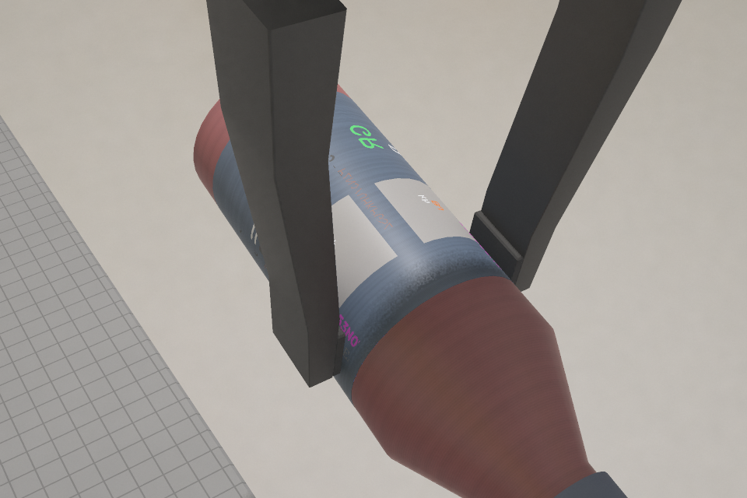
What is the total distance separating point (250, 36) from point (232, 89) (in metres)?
0.02

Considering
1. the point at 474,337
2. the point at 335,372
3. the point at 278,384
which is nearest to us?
the point at 474,337

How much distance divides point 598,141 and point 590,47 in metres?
0.03

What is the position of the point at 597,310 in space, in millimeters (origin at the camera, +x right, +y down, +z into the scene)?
(448, 124, 1869)

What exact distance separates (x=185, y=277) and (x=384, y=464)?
0.63m

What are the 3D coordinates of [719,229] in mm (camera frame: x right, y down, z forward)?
(762, -44, 2057)

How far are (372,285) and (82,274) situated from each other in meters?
0.35

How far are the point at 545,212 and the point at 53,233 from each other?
40.9cm

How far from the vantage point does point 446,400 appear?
0.24 m

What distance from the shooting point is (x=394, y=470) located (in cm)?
158.5

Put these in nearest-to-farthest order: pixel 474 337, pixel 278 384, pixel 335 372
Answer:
1. pixel 474 337
2. pixel 335 372
3. pixel 278 384

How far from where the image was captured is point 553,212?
26.3 cm

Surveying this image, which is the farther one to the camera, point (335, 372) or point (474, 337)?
point (335, 372)

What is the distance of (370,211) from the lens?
0.26 m

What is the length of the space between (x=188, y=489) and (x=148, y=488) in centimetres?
1.9

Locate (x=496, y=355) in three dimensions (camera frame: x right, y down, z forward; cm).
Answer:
(3.1, 2.7, 23.8)

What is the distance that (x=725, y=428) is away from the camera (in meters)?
1.64

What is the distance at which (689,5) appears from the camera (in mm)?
2865

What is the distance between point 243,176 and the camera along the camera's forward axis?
0.696 ft

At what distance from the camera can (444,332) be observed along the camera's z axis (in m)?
0.24

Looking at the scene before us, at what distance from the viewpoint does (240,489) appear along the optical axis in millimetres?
440
